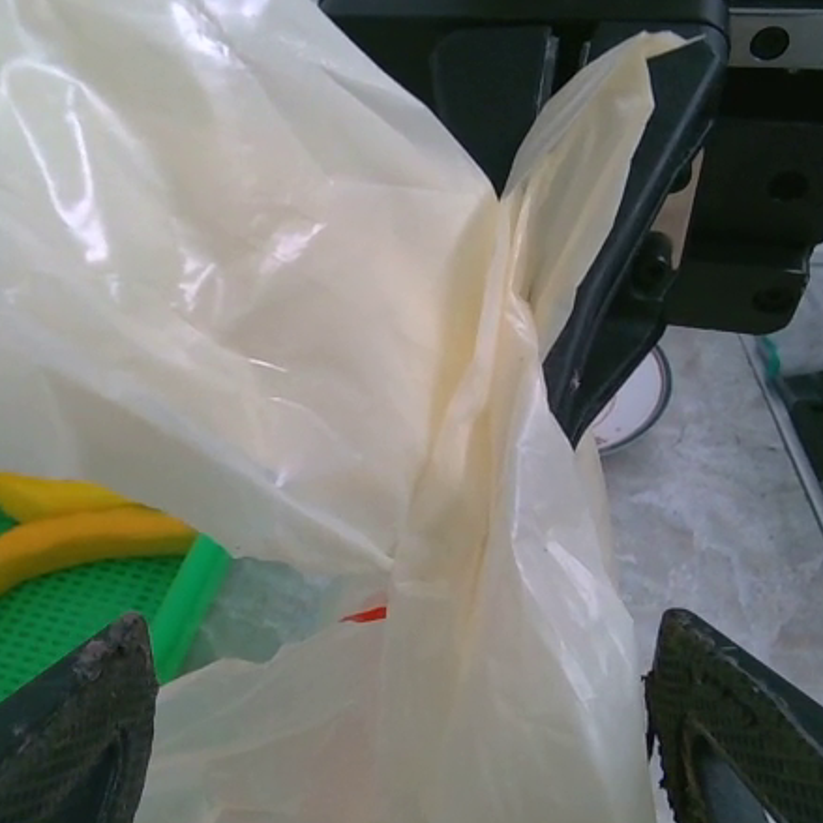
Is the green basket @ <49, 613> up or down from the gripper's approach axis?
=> It's down.
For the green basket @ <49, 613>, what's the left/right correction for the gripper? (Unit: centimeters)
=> Estimate: 21.2 cm left.
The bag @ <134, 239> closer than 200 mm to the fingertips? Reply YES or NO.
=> YES
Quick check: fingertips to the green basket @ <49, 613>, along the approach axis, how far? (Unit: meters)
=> 0.266 m more.
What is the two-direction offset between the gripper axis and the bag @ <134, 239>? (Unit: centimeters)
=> The gripper should go 3.5 cm left and 4.8 cm up.
